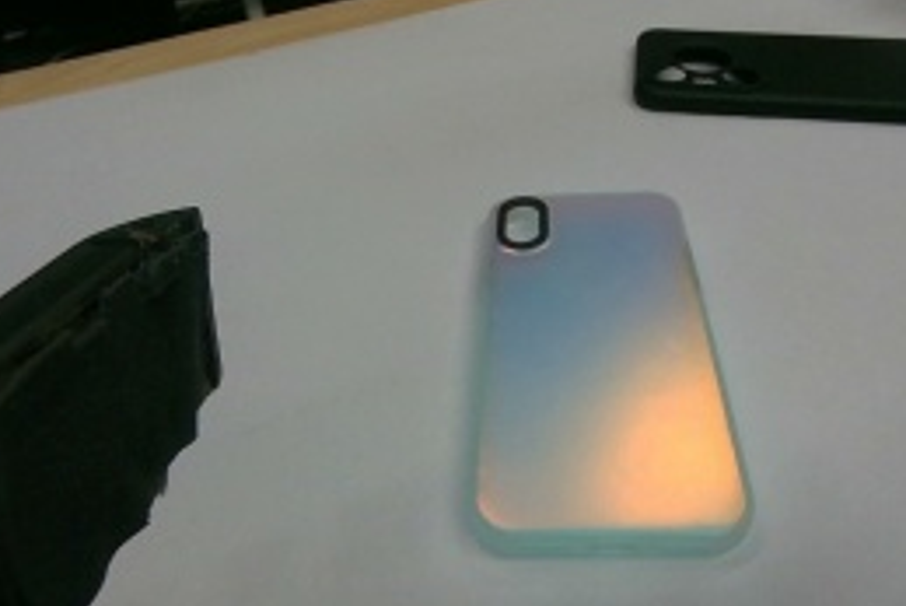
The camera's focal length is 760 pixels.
After a left-right flip of the picture, where would the black phone at (x=767, y=75) sit relative to the pastel blue-to-pink phone at (x=606, y=478): left or right? Answer: left
Which side edge, left or right, would the pastel blue-to-pink phone at (x=606, y=478) leave the frame through if it took the longest horizontal path out? Answer: left
